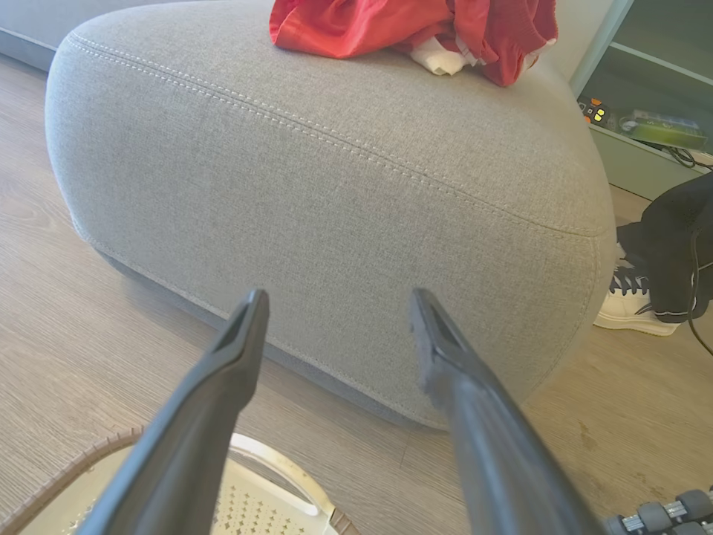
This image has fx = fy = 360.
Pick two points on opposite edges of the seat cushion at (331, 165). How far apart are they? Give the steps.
Physical span ≈ 28.7 cm
Opposite edges: (290, 355), (355, 59)
Span in pixels = √((355 − 290)² + (355 − 59)²) = 303 px
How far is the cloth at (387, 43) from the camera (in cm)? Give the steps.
Physical span ≈ 25.3 cm
Opposite edges: (274, 43), (552, 43)
Span in pixels = 552 − 274 = 278 px
Distance from the camera = focal length × physical span / span in pixels = 360 × 25.3 / 278 = 32.8 cm
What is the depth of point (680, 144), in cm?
127.2
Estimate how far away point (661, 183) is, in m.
1.307
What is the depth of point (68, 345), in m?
0.451
